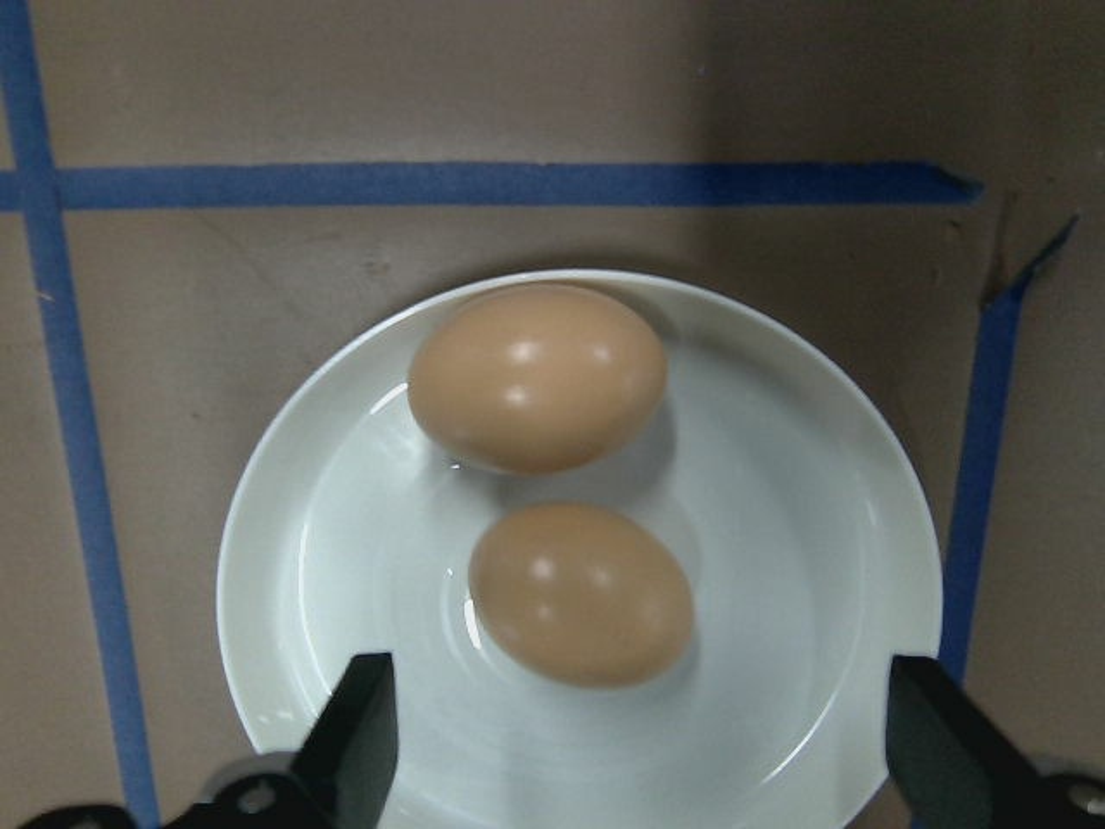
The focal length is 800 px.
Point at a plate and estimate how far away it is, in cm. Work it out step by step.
Pixel: (812, 517)
Edge pixels: (221, 549), (938, 549)
Size in pixels = 938 - 221 = 717 px
Real size ~ 17.6 cm
Distance from the camera = focal length * real size / size in pixels = 800 * 17.6 / 717 = 19.6 cm
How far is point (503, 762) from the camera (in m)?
0.231
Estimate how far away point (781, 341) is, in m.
0.182
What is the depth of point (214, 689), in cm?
23.2
